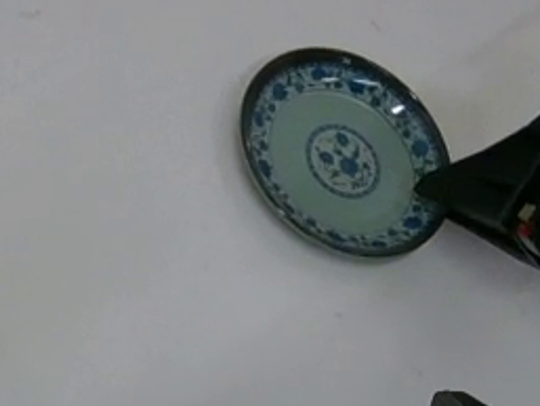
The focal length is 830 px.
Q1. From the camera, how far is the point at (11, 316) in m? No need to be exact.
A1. 0.41 m

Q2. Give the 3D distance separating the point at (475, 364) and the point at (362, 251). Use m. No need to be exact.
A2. 0.10 m

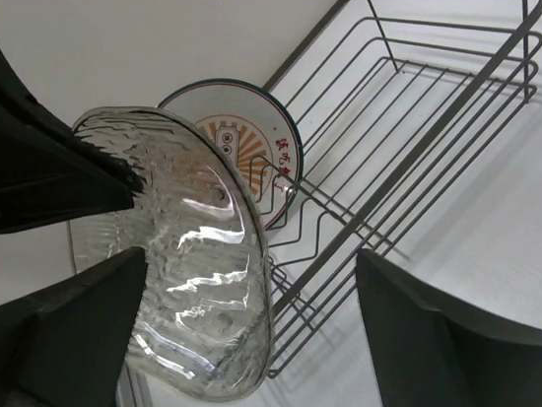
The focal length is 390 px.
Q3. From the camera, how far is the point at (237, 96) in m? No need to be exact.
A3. 0.43 m

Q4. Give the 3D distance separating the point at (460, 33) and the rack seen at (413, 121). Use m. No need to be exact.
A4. 0.14 m

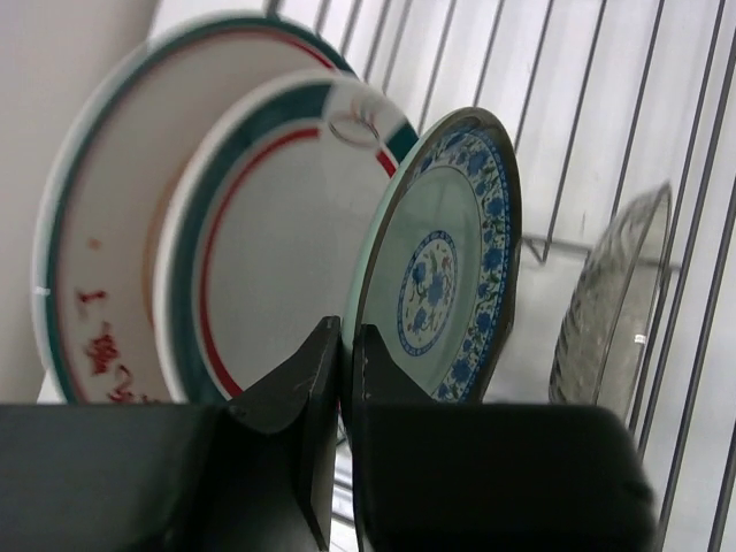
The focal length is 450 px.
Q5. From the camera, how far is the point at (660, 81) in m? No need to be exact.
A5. 0.27 m

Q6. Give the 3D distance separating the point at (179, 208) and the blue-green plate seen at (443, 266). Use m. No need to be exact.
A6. 0.10 m

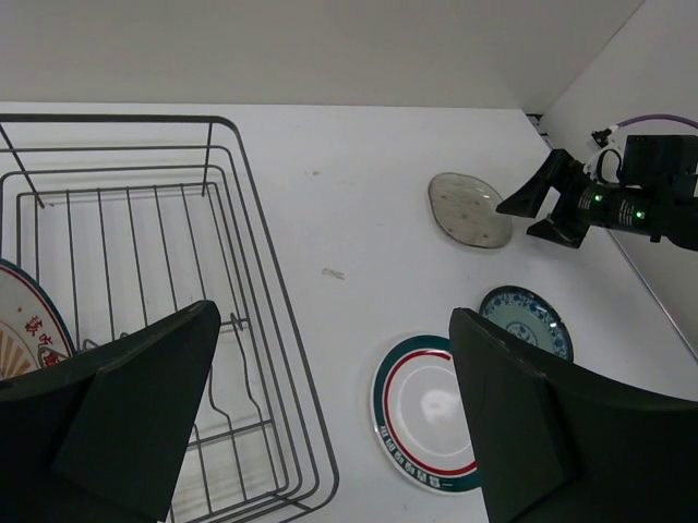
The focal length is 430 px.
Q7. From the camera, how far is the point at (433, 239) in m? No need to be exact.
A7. 0.64 m

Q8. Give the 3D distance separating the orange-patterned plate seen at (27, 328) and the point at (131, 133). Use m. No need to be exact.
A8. 0.31 m

